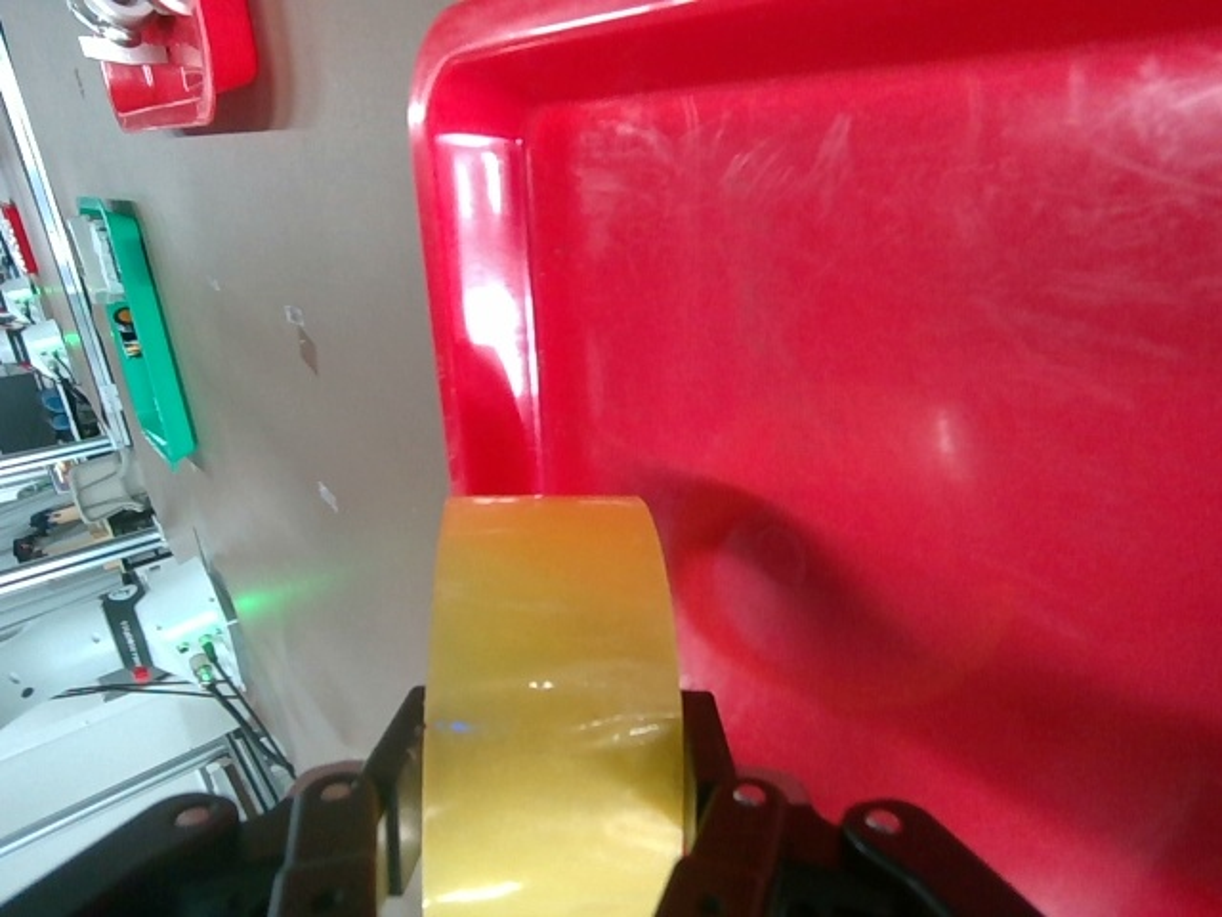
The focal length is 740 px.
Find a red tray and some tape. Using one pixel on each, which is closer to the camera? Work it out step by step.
Red tray: at (846, 281), depth ≈ 16.1 cm
Tape: at (554, 736), depth ≈ 13.4 cm
Compare the depths: 13.4 < 16.1
Closer to the camera: tape
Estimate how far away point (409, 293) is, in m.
0.337
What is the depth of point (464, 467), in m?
0.266
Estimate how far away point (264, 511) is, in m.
0.723
